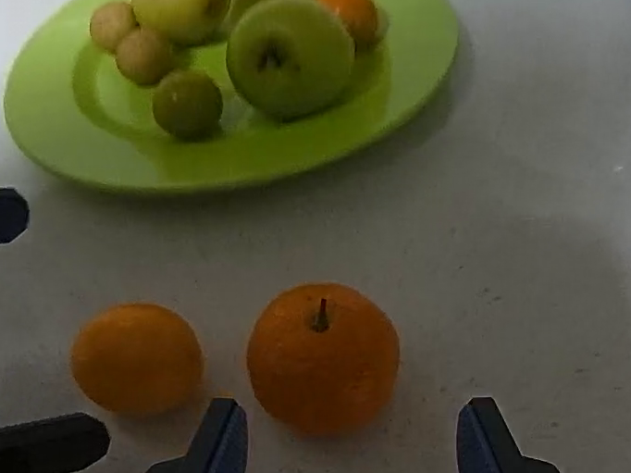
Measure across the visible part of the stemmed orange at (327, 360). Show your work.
Physical span ~ 4.0 cm
Endpoints: (244, 360), (400, 360)
Apparent span = 400 - 244 = 156 px
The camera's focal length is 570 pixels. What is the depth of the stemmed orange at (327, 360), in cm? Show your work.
Distance from the camera = focal length * physical span / apparent span = 570 * 4.0 / 156 = 14.6 cm
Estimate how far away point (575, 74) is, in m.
0.262
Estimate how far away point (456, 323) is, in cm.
18.0
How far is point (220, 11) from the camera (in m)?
0.251
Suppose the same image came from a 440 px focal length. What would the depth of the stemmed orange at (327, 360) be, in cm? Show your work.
Distance from the camera = focal length * physical span / apparent span = 440 * 4.0 / 156 = 11.3 cm
